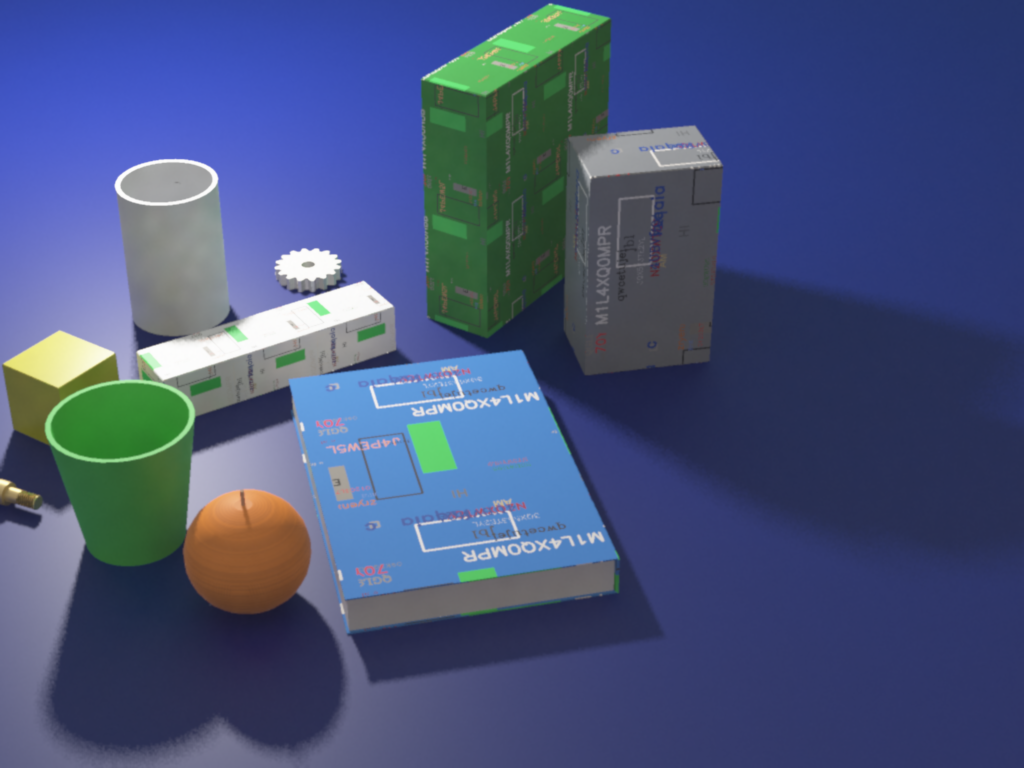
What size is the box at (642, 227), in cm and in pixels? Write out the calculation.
Real size ≈ 17.1 cm
Edges: (640, 368), (645, 130)
Size in pixels = sqrt((645 - 640)^2 + (368 - 130)^2) = 238 px
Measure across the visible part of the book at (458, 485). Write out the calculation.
Real size ≈ 16.9 cm
Edges: (315, 507), (576, 467)
Size in pixels = sqrt((576 - 315)^2 + (507 - 467)^2) = 264 px
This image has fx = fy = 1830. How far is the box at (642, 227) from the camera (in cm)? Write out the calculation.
Depth = focal length * real size / size in pixels = 1830 * 17.1 / 238 = 131.5 cm
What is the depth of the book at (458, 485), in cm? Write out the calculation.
Depth = focal length * real size / size in pixels = 1830 * 16.9 / 264 = 117.1 cm
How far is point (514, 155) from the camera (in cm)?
131.2
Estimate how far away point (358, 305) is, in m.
1.33
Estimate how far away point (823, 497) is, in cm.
119.4
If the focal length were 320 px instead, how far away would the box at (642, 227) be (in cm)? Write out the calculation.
Depth = focal length * real size / size in pixels = 320 * 17.1 / 238 = 23.0 cm
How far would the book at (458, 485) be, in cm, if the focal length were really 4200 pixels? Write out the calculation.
Depth = focal length * real size / size in pixels = 4200 * 16.9 / 264 = 268.9 cm
